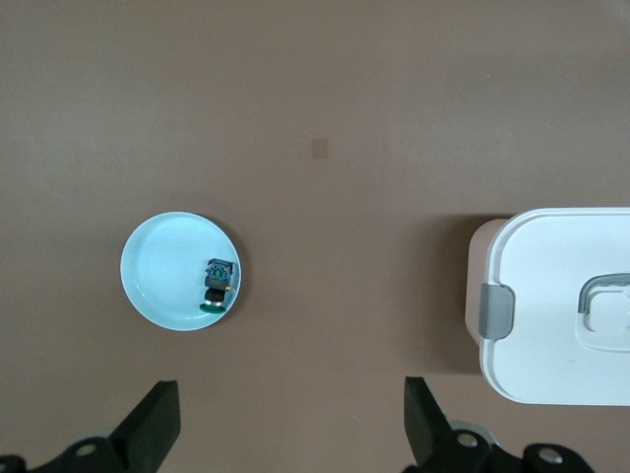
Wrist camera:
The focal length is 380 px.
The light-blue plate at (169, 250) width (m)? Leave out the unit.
0.183
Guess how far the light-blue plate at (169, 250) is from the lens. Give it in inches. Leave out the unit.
23.2
